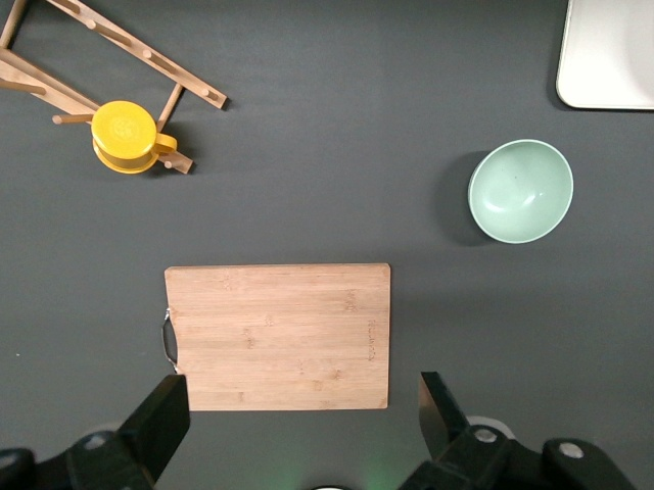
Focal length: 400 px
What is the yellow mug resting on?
A wooden rack with pegs
If I drew a straight line from point <377, 46> to point <348, 37>, how long would it be (centimetres)?
Around 3.9 cm
How much distance lies between point <368, 50> and the board seen at <278, 335>, point to point (centimetres)?
Around 42.2 cm
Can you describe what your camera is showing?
I see a grey surface with a wooden cutting board, a pale green bowl, a yellow mug on a wooden peg rack, part of a white tray in the corner, and two black gripper fingers at the bottom edge.
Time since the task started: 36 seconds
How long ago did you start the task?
I started the task 36 seconds ago.
Let me know whether the board seen at <278, 335> is farther from the camera than 30 cm.
Yes
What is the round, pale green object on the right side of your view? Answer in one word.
Bowl
Camera distance of point <34, 45> (centimetres)?
Around 51.9 cm
